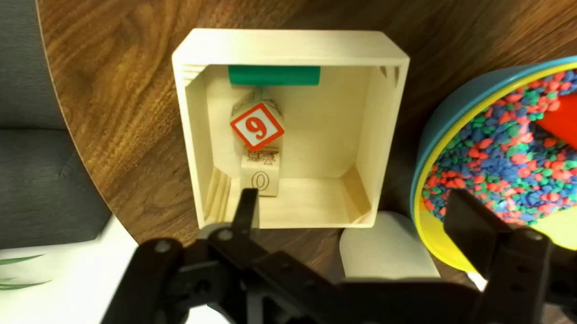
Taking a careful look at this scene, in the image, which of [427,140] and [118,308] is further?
[427,140]

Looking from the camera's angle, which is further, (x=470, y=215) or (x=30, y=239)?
(x=30, y=239)

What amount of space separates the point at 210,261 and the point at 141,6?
19.5 cm

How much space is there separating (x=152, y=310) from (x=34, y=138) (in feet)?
3.599

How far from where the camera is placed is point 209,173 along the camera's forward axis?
10.70 inches

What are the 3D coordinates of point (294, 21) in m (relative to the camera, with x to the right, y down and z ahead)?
(0.004, -0.098, 0.242)

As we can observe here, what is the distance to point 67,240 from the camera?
101.3 cm

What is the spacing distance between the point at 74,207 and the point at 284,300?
106.6 centimetres

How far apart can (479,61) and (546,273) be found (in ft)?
0.715

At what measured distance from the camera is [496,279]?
0.088 metres

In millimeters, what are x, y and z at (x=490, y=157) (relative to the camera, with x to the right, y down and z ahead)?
(147, -3, 254)

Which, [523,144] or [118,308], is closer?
[118,308]

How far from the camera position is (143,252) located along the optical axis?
0.104 meters

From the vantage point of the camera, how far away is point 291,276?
88 mm

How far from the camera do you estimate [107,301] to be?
3.046 ft

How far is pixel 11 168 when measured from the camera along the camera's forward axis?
90.0 cm

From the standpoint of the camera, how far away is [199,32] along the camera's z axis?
231 millimetres

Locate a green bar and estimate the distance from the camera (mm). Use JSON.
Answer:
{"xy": [273, 75], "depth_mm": 232}
